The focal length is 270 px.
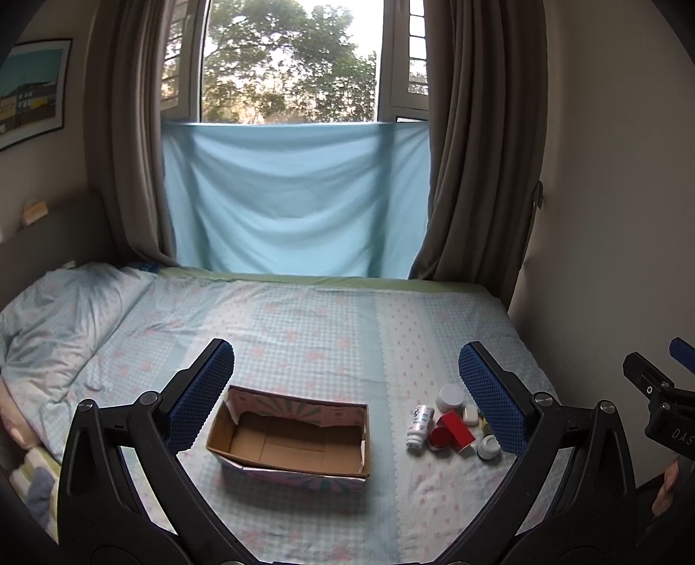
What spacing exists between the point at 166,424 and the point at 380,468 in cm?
57.3

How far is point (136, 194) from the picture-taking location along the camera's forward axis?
865 mm

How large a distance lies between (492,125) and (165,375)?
1.38 meters

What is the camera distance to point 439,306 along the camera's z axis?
95.5 centimetres

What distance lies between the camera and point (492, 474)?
15.73 inches

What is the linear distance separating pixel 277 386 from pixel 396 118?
1.10 m

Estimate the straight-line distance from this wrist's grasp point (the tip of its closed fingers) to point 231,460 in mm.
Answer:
467

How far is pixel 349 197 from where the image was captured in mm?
1162

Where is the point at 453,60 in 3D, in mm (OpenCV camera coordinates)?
(390, -758, 712)

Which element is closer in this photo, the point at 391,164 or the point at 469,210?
the point at 469,210

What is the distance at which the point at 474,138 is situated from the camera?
798mm

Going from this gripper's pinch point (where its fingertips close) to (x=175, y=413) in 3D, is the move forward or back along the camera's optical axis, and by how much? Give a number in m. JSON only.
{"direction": "back", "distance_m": 0.065}

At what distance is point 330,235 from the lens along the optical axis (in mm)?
1243

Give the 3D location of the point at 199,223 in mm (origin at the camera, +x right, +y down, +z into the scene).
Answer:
(-770, -225, 1233)

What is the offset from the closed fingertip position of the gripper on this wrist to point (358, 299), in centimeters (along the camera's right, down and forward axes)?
(4.0, 8.6, 85.8)

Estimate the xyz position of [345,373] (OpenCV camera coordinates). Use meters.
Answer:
(-0.006, 0.296, 0.697)

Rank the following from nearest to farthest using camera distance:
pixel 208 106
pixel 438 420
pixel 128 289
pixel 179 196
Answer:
pixel 438 420 → pixel 128 289 → pixel 208 106 → pixel 179 196

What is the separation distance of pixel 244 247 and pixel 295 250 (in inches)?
10.44

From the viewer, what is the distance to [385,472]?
0.45m

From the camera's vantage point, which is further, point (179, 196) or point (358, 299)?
point (179, 196)

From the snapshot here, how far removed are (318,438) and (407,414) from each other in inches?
9.00

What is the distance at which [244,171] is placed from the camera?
1110mm

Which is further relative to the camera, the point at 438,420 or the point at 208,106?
the point at 208,106

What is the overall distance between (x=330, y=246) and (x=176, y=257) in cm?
89.5

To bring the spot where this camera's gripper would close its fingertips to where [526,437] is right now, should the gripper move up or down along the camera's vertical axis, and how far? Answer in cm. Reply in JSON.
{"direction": "down", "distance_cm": 1.9}

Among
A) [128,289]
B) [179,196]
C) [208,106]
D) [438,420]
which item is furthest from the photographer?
[179,196]

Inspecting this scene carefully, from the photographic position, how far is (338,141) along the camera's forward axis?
1.06 metres
